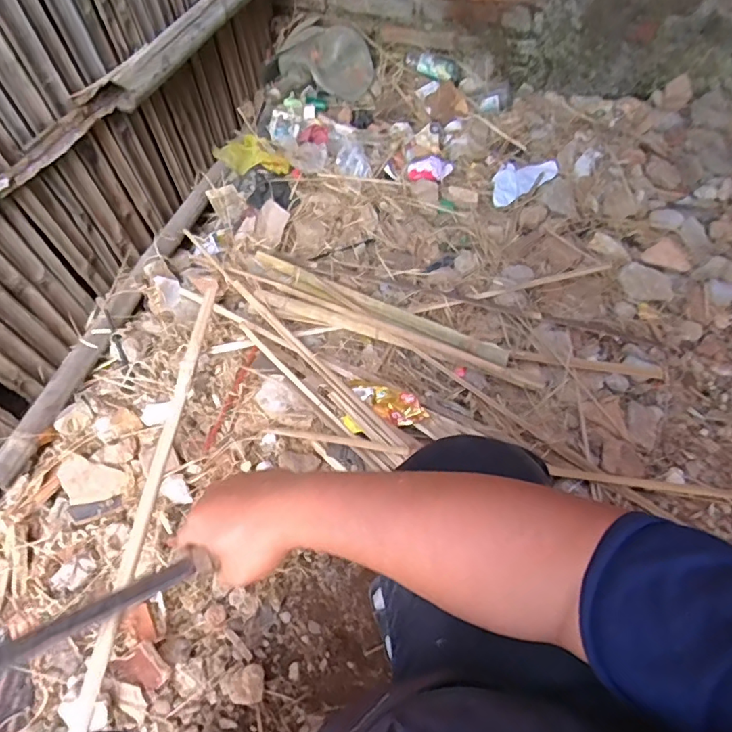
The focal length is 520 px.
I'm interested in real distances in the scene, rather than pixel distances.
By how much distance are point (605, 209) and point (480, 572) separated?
1046 millimetres

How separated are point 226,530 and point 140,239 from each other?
2.794 ft

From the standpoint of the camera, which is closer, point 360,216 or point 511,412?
point 511,412

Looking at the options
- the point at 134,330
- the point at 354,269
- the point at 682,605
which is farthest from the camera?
the point at 354,269

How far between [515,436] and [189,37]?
989 millimetres

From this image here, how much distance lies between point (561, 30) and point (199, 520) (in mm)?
1516

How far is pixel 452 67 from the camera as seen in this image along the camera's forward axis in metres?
1.43

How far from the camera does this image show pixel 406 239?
3.786 ft

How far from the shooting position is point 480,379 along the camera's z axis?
0.94 metres

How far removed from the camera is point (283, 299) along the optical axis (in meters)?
1.03

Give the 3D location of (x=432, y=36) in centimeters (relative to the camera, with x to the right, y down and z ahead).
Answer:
(18.6, -91.8, 144.7)

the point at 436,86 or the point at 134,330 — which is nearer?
the point at 134,330

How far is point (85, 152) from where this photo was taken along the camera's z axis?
920 mm

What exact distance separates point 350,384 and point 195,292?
15.44 inches

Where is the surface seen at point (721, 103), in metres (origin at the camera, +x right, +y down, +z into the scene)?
(0.886, -0.655, 1.292)

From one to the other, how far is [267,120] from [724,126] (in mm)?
1162

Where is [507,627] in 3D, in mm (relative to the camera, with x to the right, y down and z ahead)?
(97, 180, 356)

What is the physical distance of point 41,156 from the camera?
815 millimetres

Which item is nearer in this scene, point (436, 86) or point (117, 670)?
point (117, 670)

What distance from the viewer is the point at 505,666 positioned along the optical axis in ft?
1.24

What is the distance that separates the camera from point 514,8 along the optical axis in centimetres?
134.7

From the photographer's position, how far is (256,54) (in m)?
1.40

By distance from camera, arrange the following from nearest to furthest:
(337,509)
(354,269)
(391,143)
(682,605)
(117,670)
(682,605)
(337,509)
(117,670)
(354,269)
(391,143)
